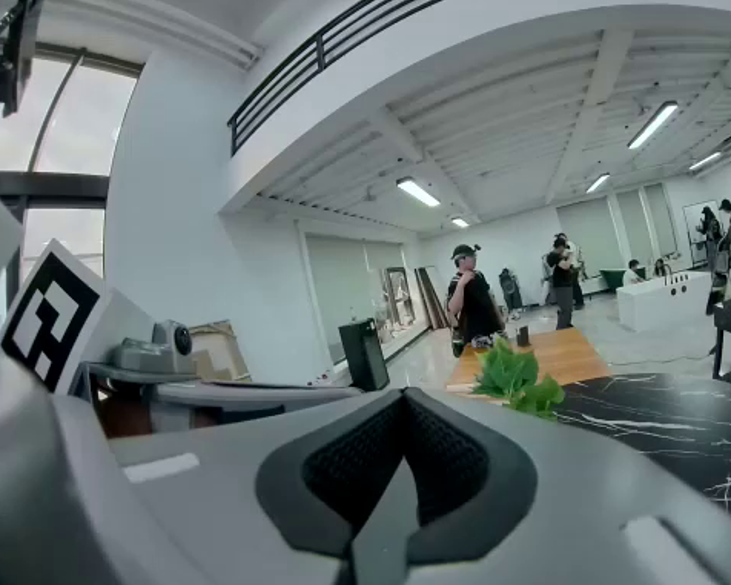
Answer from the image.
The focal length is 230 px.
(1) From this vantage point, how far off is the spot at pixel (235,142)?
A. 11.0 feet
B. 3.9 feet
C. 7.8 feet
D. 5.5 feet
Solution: C.
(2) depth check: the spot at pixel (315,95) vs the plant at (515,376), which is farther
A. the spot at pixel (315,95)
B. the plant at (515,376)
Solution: A.
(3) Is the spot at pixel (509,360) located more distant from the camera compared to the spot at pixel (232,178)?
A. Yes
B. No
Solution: B.
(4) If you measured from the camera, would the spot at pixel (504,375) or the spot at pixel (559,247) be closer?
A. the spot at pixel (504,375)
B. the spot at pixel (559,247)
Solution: A.
